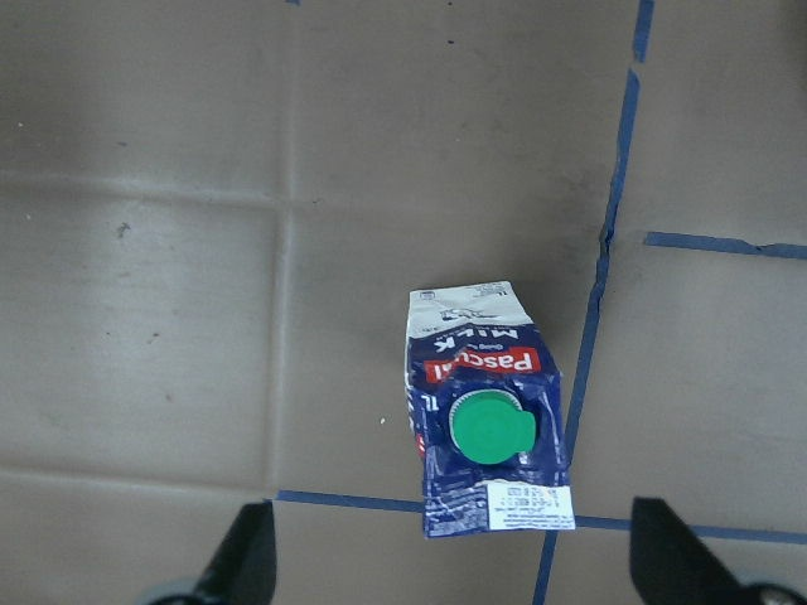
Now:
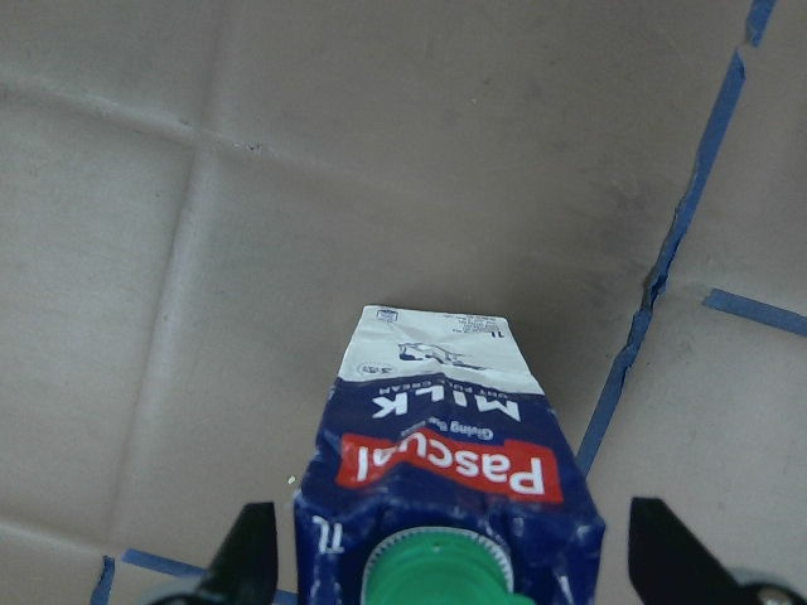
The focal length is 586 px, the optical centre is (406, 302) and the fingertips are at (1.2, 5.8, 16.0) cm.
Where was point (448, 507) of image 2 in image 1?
[484, 380]
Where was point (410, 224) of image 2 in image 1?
[430, 231]
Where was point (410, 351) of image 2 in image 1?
[448, 314]
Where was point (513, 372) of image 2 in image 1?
[515, 314]
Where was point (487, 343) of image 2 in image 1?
[497, 300]
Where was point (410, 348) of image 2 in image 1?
[448, 313]
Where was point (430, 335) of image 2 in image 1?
[459, 302]
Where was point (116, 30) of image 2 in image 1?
[211, 144]
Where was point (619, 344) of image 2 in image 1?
[591, 283]
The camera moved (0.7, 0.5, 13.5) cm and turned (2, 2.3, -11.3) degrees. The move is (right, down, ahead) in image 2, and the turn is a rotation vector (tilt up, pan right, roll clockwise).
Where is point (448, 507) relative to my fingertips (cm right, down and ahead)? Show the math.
Same point in image 1: (484, 380)
Lens distortion: small
Corrected for the turn = (484, 380) rotated by (-2, -2.3, 11.3) degrees = (442, 412)
Shift in y = 412 − 507 = -95 px
Pixels from centre = 412 − 302 = 110 px
Depth = (focal length × move down − pixels from centre × move ahead) ÷ shift = (586 × 0.5 − 110 × 13.5) ÷ (-95) = (293 − 1485) ÷ (-95) = -1192 ÷ (-95) = 12.5 cm
Right of the camera = (x − centre x) × depth ÷ focal length = (448 − 406) × 12.5 ÷ 586 = 0.9 cm
Down from the camera = (y − centre y) × depth ÷ focal length = (507 − 302) × 12.5 ÷ 586 = 4.4 cm
From the fingertips = (right, down, depth) − fingertips = (0.9, 4.4, 12.5) − (1.2, 5.8, 16.0) = (-0.3, -1.4, -3.5) cm
Between the fingers? maybe
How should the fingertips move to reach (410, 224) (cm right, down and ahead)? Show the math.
Same point in image 1: (430, 231)
Lens distortion: small
Corrected for the turn = (430, 231) rotated by (-2, -2.3, 11.3) degrees = (418, 255)
Shift in y = 255 − 224 = 31 px
Pixels from centre = 255 − 302 = -47 px
Depth = (focal length × move down − pixels from centre × move ahead) ÷ shift = (586 × 0.5 − (-47) × 13.5) ÷ 31 = (293 − (-634.5)) ÷ 31 = 927.5 ÷ 31 = 29.9 cm
Right of the camera = (x − centre x) × depth ÷ focal length = (410 − 406) × 29.9 ÷ 586 = 0.2 cm
Down from the camera = (y − centre y) × depth ÷ focal length = (224 − 302) × 29.9 ÷ 586 = -4.0 cm
From the fingertips = (right, down, depth) − fingertips = (0.2, -4.0, 29.9) − (1.2, 5.8, 16.0) = (-1.0, -9.8, 13.9) cm
Between the fingers? no
